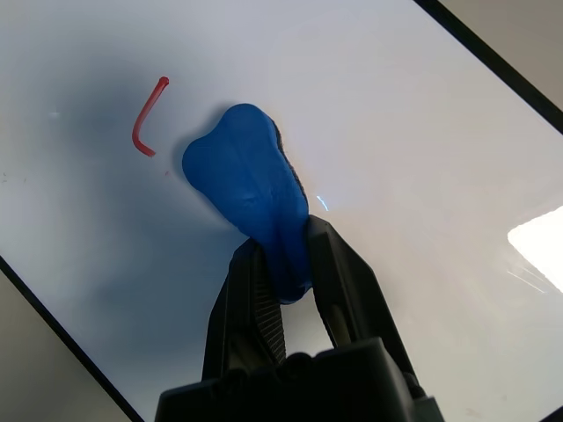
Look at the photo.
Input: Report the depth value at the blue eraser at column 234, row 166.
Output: about 126 millimeters
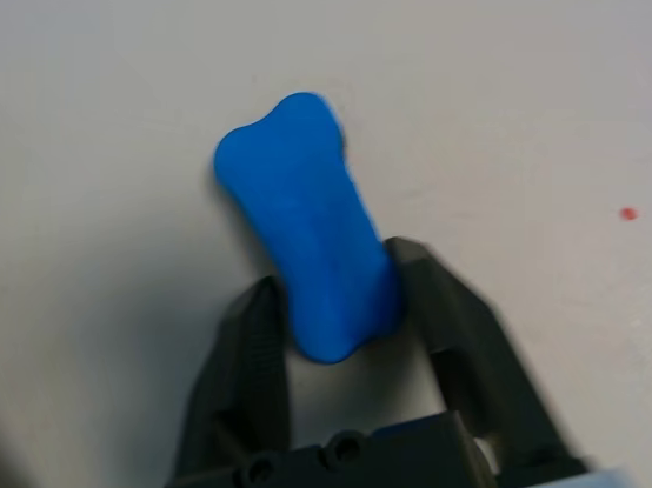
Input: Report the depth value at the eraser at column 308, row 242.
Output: about 126 millimeters
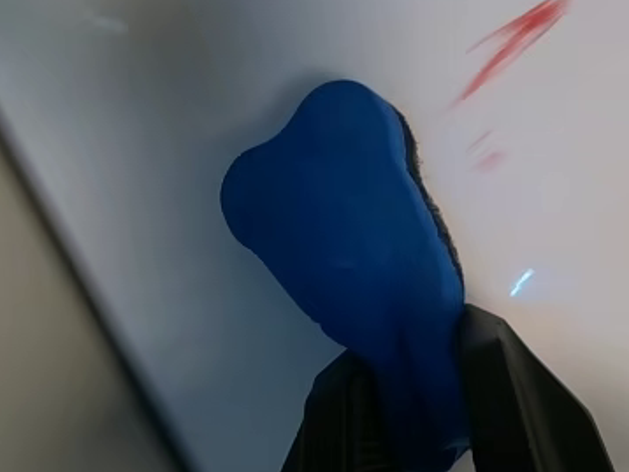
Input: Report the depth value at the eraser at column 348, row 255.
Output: about 126 millimeters
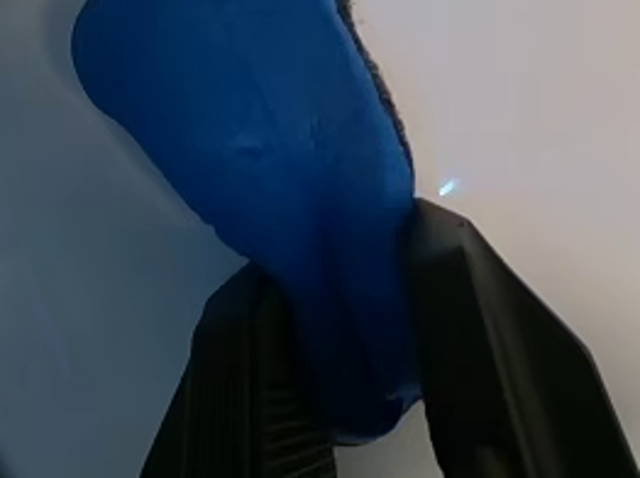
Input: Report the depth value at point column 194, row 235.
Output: about 159 millimeters
